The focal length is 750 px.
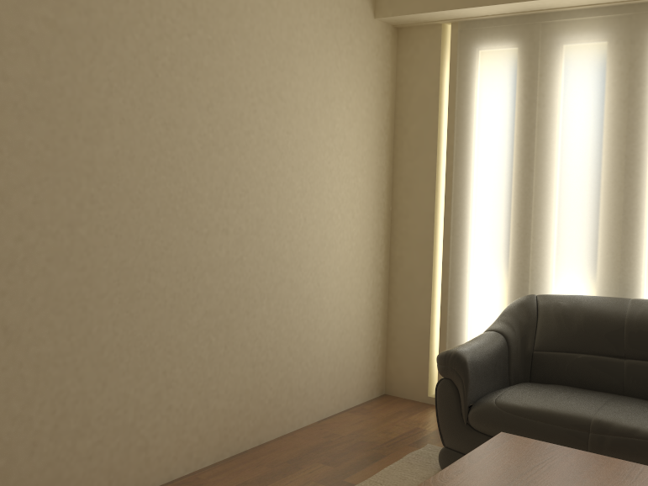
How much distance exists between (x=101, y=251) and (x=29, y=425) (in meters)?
0.76

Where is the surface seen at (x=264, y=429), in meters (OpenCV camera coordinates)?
(-0.34, 1.06, 4.32)

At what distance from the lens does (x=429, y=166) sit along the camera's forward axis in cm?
505

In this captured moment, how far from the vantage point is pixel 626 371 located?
3895 millimetres

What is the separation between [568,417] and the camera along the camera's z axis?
11.5 ft

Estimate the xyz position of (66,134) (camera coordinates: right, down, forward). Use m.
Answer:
(-1.07, -0.46, 3.14)

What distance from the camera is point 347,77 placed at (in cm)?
472

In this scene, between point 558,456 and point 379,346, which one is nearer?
point 558,456

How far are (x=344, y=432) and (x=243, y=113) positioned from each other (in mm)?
1991

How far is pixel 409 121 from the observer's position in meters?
5.13

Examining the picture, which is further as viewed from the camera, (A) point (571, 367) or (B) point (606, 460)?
(A) point (571, 367)

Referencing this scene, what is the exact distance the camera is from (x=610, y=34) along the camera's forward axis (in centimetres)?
427

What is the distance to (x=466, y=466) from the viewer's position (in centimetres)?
275

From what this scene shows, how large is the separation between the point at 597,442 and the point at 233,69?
2559mm

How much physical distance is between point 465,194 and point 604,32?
132cm

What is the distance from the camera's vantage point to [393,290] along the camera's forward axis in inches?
208

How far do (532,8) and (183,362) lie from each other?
290 cm

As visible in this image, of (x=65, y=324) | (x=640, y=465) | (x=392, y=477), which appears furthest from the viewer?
(x=392, y=477)

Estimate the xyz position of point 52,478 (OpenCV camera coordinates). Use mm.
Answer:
(-1141, 987, 3236)

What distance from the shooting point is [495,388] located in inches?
160

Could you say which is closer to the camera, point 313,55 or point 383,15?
point 313,55

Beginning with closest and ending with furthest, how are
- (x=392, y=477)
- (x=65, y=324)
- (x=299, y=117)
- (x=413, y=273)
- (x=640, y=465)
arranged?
(x=640, y=465) → (x=65, y=324) → (x=392, y=477) → (x=299, y=117) → (x=413, y=273)

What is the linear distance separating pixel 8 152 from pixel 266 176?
1.52m
